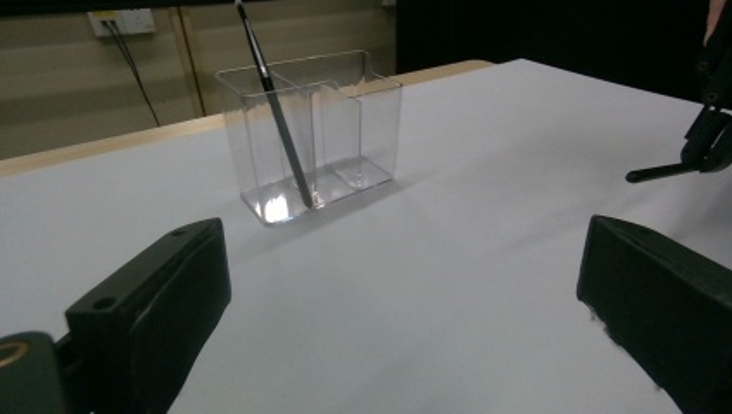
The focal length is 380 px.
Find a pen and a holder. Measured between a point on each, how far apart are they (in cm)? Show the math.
Pen: pixel (263, 69), depth ≈ 26.9 cm
Holder: pixel (339, 100), depth ≈ 26.0 cm
Offset in the image plane ≈ 6.1 cm
Depth offset = 26.9 - 26.0 = 0.9 cm
Straight-line distance = √(offset in the image plane² + depth offset²) = √(6.1² + 0.9²) = 6.2 cm
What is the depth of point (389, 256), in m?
0.26
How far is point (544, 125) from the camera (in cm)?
44.7
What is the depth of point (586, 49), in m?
1.05
